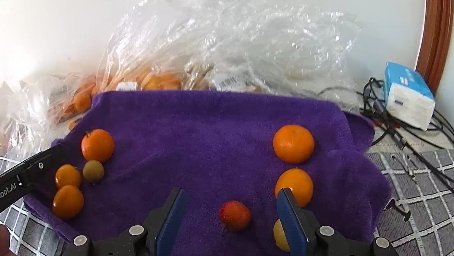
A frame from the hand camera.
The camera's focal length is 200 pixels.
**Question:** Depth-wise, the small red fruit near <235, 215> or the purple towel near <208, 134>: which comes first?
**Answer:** small red fruit

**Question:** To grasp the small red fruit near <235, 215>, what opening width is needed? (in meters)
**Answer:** 0.024

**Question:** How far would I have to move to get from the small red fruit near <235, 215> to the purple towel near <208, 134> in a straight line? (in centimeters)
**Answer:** 11.4

